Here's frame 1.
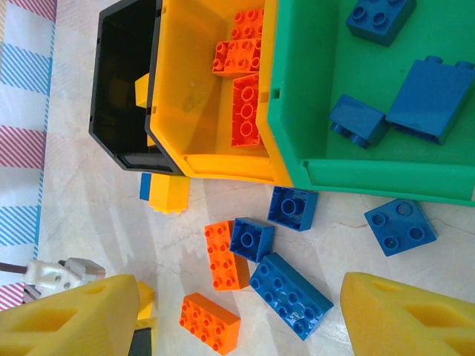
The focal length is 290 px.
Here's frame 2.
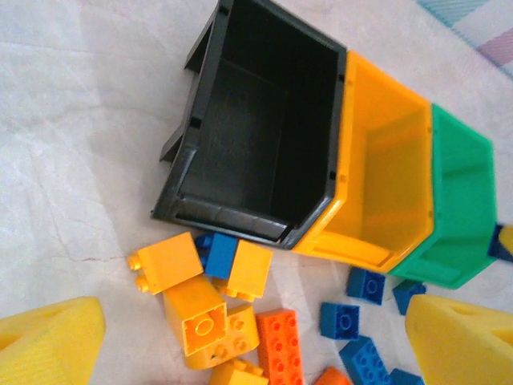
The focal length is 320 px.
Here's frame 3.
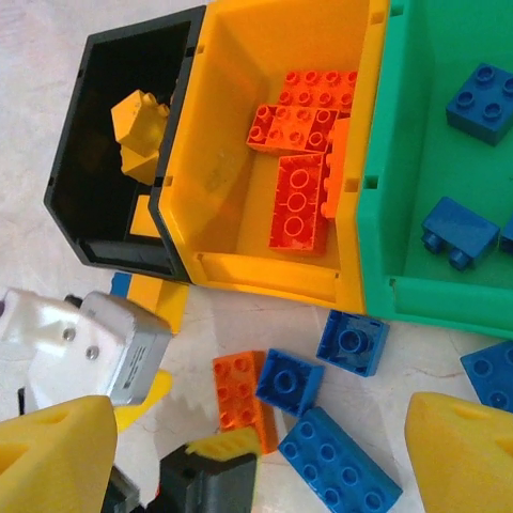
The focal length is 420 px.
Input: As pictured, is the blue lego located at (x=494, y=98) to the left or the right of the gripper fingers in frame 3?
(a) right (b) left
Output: a
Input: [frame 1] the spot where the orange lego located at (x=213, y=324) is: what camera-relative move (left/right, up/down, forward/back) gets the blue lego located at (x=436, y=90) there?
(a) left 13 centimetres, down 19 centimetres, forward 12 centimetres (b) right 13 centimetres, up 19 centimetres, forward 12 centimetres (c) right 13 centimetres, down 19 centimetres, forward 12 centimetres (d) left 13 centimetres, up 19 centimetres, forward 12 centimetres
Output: a
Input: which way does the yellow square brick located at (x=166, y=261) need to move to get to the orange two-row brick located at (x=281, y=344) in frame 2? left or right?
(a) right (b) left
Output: a
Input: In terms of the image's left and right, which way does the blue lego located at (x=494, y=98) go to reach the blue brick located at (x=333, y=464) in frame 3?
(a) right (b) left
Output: b
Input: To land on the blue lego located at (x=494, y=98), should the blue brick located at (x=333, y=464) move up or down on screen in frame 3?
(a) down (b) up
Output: b
